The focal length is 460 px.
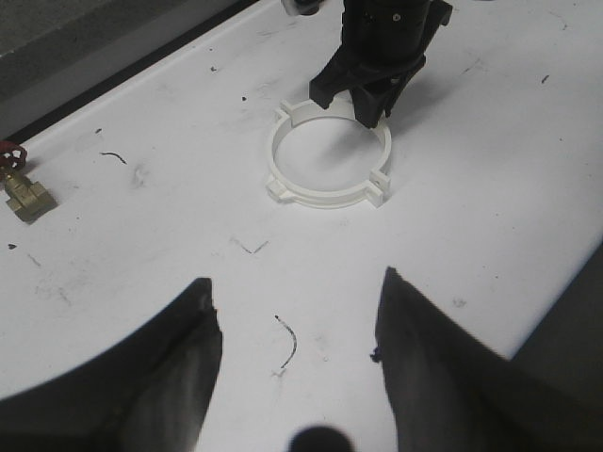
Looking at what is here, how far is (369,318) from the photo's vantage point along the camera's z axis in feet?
1.217

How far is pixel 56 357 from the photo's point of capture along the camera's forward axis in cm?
36.9

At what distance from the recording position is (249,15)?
59.6 cm

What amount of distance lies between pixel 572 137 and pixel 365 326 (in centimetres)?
28.7

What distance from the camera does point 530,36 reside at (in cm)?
54.5

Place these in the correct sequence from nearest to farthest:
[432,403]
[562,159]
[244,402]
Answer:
[432,403], [244,402], [562,159]

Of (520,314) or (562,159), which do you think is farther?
(562,159)

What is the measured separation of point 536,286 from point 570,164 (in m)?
0.139

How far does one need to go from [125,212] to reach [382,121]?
26.6cm

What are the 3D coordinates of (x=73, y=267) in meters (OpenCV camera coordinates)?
(-0.202, 0.056, 0.411)

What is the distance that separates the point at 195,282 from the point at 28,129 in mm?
482

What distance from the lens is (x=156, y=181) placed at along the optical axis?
459 millimetres

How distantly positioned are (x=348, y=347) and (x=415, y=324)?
281 millimetres

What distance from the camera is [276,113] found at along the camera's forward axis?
48.9cm

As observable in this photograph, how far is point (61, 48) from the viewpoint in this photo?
0.463 metres

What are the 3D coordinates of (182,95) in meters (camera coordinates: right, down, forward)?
(-0.135, -0.124, 0.523)

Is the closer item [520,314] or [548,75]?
[520,314]

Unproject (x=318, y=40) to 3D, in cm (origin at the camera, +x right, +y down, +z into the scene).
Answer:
(2.0, -19.9, 56.3)

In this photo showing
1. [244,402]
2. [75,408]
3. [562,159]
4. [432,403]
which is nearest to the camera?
[75,408]

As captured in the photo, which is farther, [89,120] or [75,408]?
[89,120]

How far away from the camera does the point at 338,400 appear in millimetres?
340

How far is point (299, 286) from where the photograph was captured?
1.279 feet

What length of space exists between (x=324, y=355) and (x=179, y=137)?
0.272 meters
